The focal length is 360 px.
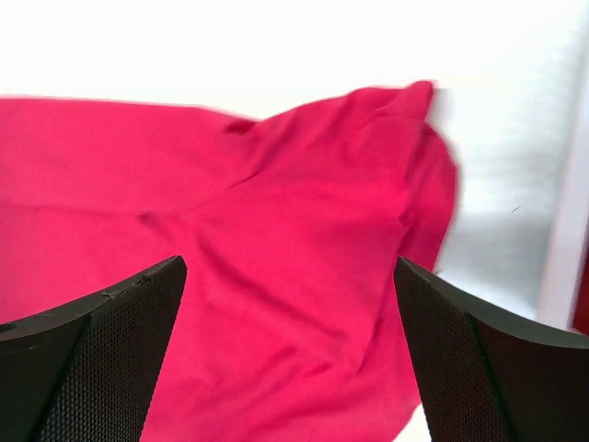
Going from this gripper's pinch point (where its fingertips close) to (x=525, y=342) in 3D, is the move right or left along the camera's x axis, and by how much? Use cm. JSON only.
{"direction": "right", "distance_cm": 4.7}

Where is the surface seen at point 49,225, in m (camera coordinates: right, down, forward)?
(-0.248, 0.007, 0.349)

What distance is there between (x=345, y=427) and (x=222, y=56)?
31.9cm

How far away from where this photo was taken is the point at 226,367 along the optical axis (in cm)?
30.6

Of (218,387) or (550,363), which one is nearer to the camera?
(550,363)

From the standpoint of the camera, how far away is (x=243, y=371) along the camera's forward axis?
0.30 meters

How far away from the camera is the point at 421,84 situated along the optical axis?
10.17 inches

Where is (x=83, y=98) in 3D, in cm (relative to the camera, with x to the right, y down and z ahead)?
(-20.7, -11.4, 33.7)

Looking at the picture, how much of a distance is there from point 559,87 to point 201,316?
12.72 inches

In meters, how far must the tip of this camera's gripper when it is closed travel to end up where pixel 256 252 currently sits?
0.15

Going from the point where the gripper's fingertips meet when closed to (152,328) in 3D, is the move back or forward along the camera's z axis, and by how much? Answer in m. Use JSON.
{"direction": "back", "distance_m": 0.032}

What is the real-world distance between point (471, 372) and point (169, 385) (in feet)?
1.01

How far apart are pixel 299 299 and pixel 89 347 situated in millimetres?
211

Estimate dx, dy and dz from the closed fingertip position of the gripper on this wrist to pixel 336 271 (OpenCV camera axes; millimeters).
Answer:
(32, 22, 131)

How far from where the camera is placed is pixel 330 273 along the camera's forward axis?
28.1cm

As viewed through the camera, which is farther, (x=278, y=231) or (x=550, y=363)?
(x=278, y=231)

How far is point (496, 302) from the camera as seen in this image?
0.26m

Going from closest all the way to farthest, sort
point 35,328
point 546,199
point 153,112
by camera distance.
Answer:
point 35,328
point 546,199
point 153,112

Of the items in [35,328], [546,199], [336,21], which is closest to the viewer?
[35,328]

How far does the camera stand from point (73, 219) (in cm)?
33.8

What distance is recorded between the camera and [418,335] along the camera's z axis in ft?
0.39

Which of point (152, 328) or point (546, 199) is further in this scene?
point (546, 199)

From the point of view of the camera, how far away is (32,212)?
353mm

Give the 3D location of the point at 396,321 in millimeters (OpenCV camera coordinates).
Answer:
(70, 78, 271)

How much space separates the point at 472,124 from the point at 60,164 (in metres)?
0.36

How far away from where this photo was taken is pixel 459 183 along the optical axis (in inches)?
10.37

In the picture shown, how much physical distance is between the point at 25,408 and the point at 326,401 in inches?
10.05
